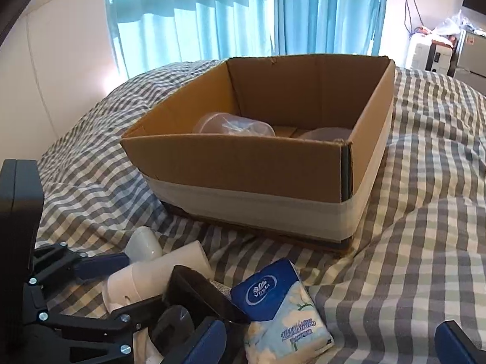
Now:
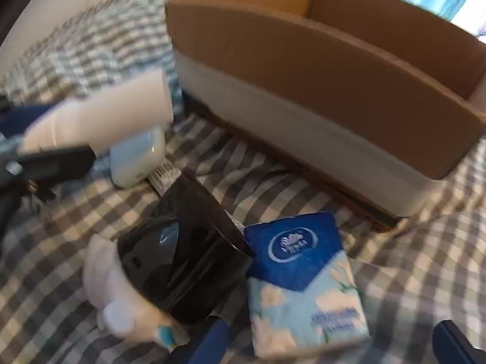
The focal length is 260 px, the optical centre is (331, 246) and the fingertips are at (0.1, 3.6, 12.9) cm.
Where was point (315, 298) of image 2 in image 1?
[281, 320]
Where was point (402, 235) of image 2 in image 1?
[358, 253]
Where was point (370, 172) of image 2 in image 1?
[301, 217]
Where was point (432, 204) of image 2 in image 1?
[382, 217]
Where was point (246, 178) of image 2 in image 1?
[227, 253]
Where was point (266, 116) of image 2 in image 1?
[220, 204]
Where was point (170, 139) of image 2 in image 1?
[165, 242]
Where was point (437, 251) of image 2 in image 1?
[387, 254]
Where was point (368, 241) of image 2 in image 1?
[328, 268]
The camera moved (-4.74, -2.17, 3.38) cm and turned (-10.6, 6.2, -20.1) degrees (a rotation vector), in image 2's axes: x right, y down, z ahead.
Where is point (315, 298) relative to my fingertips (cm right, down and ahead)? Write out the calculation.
In image 1: (281, 320)
Lens distortion: small
Without the rotation = (281, 320) rotated by (10.6, -6.2, 20.1) degrees = (239, 246)
Disparity in x = 239 - 315 = -76 px
Pixels from centre = 239 - 331 = -92 px
Depth = (focal length × move right - pixels from centre × move ahead) / disparity = (260 × (-4.74) - (-92) × 3.38) / (-76) = (-1232.4 - (-310.96)) / (-76) = -921.44 / (-76) = 12.1 cm
Right of the camera = (x - centre x) × depth / focal length = (315 - 331) × 12.1 / 260 = -0.7 cm
Down from the camera = (y - centre y) × depth / focal length = (298 - 246) × 12.1 / 260 = 2.4 cm
From the fingertips = (right, down, depth) - fingertips = (-0.7, 2.4, 12.1) - (0.1, 3.6, 12.9) = (-0.8, -1.2, -0.8) cm
Would the fingertips close on that exact spot? maybe
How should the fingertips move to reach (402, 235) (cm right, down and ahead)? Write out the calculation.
In image 1: (358, 253)
Lens distortion: small
Without the rotation = (358, 253) rotated by (10.6, -6.2, 20.1) degrees = (335, 210)
Disparity in x = 335 - 402 = -67 px
Pixels from centre = 335 - 331 = 4 px
Depth = (focal length × move right - pixels from centre × move ahead) / disparity = (260 × (-4.74) - 4 × 3.38) / (-67) = (-1232.4 - 13.52) / (-67) = -1245.92 / (-67) = 18.6 cm
Right of the camera = (x - centre x) × depth / focal length = (402 - 331) × 18.6 / 260 = 5.1 cm
Down from the camera = (y - centre y) × depth / focal length = (235 - 246) × 18.6 / 260 = -0.8 cm
From the fingertips = (right, down, depth) - fingertips = (5.1, -0.8, 18.6) - (0.1, 3.6, 12.9) = (5.0, -4.4, 5.7) cm
Would the fingertips close on that exact spot? no
